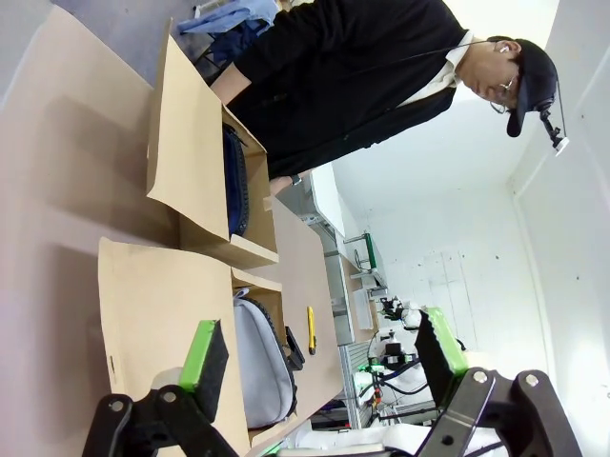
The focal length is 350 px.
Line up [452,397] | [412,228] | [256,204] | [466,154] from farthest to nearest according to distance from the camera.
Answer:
1. [412,228]
2. [466,154]
3. [256,204]
4. [452,397]

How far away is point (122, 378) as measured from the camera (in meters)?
0.240

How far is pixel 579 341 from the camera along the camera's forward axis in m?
2.453

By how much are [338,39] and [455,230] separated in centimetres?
345.4

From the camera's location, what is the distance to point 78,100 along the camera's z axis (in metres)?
0.331

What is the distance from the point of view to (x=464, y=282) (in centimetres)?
346.5

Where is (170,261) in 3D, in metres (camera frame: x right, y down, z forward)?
(-0.139, 0.029, 0.339)

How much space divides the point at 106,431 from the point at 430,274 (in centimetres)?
381.3

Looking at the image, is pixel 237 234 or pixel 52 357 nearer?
pixel 52 357

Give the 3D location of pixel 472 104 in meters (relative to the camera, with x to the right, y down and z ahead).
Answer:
(1.432, -1.107, 2.582)

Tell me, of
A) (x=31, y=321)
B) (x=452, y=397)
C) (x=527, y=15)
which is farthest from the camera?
(x=527, y=15)

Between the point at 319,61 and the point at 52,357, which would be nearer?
the point at 52,357

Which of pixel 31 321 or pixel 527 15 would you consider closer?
pixel 31 321

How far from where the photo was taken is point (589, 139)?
6.981 feet

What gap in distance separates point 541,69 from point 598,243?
2616 mm

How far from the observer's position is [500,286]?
3.335 m

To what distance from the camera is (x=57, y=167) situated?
295 millimetres

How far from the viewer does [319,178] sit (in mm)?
1655

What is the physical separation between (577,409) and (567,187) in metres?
2.229

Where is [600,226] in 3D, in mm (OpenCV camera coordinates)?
(2501, -63, 2152)

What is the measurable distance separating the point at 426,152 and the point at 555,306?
2.133 meters

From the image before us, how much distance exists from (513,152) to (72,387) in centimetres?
392.2

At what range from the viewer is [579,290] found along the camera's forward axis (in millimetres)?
2491
